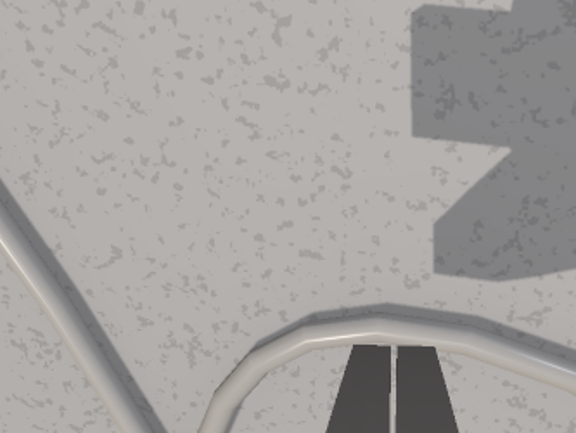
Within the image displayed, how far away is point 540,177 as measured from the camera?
15.0 centimetres

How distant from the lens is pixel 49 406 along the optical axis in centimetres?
21.4

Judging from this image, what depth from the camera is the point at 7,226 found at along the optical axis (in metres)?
0.185

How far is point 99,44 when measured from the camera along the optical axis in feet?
0.536

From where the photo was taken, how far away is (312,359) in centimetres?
18.5

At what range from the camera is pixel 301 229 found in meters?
0.170

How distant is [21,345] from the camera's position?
20.7 cm

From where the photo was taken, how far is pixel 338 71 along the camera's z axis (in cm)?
15.2
